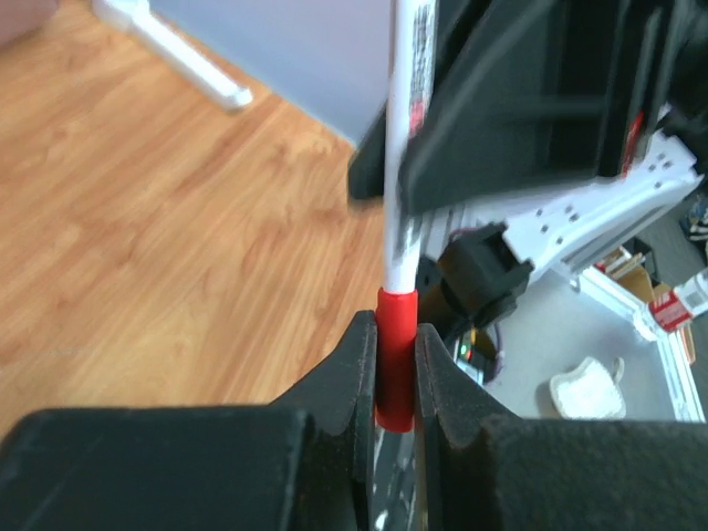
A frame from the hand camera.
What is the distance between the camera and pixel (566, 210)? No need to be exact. About 0.44 metres from the camera.
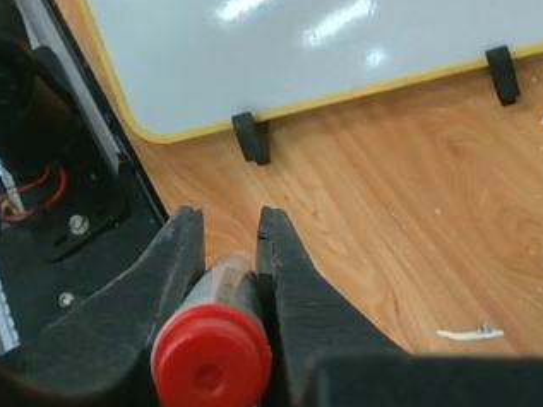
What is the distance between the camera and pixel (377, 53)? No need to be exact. About 0.44 metres from the camera.
